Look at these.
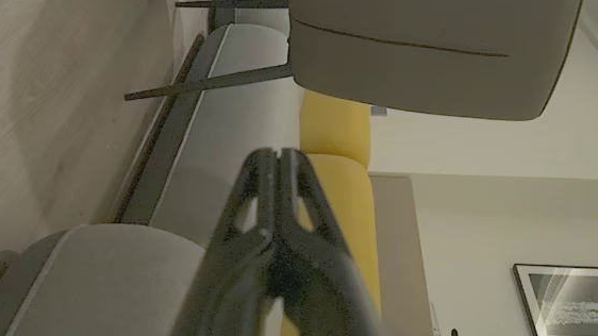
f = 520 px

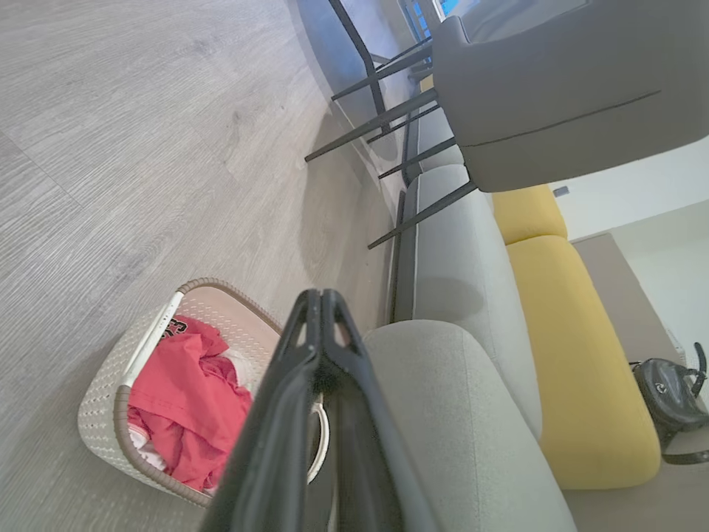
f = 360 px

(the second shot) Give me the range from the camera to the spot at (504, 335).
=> 41.2 in
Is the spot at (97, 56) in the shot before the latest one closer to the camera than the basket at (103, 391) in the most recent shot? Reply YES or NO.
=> NO
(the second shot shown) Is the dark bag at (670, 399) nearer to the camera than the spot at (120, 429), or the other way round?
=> the spot at (120, 429)
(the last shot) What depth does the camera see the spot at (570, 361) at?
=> 59.9 in
